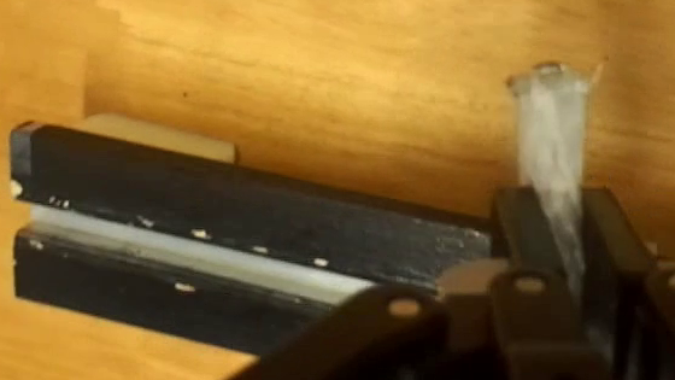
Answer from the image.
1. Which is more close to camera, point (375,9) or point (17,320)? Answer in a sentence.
Of point (17,320) and point (375,9), the one nearer the lens is point (375,9).
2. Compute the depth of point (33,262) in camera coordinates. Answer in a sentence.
From where the picture was taken, point (33,262) is about 33.3 centimeters away.
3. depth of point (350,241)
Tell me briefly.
The camera depth at point (350,241) is 29.7 centimeters.
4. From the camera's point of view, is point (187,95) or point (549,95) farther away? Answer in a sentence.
Of point (549,95) and point (187,95), the one with the larger depth is point (187,95).
